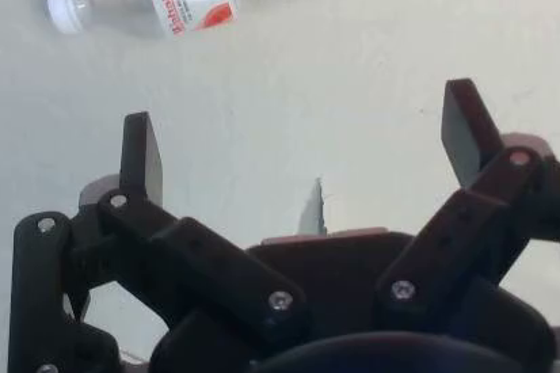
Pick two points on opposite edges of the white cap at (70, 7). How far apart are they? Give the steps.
True size ~ 2.7 cm
Opposite edges: (50, 11), (88, 5)
Size in the image = sqrt((88 - 50)**2 + (11 - 5)**2) = 38 px
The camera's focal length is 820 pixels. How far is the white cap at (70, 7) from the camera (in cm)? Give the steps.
Depth = focal length * true size / size in the image = 820 * 2.7 / 38 = 58.3 cm
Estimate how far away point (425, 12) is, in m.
0.591
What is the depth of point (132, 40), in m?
0.607
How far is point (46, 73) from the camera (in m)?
0.629
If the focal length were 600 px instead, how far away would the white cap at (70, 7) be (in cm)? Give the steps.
Depth = focal length * true size / size in the image = 600 * 2.7 / 38 = 42.6 cm
